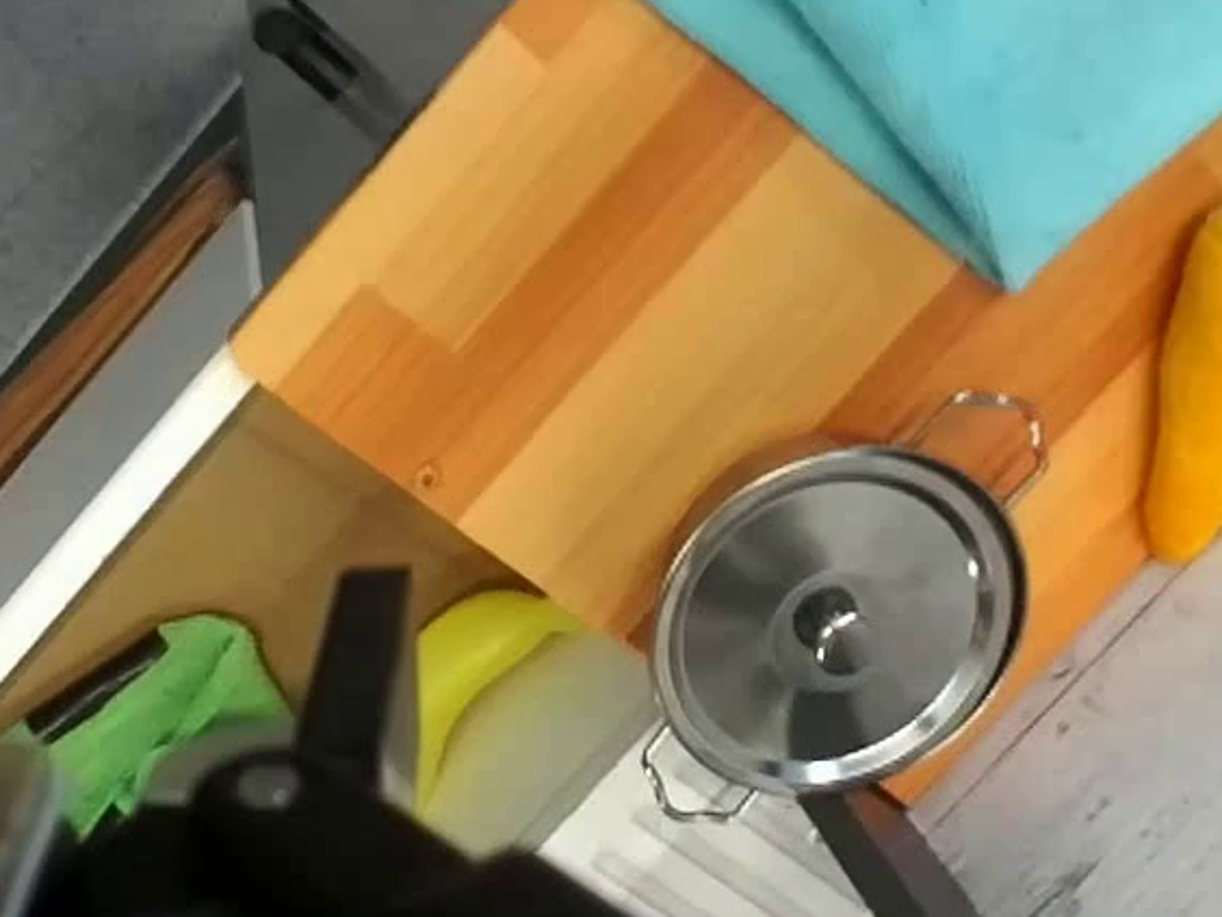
Q1. Grasp planning: width of the lid? Give it in centimetres.
A1. 9.9

Q2. Give me the depth of the lid. Give it in centimetres.
A2. 42.0

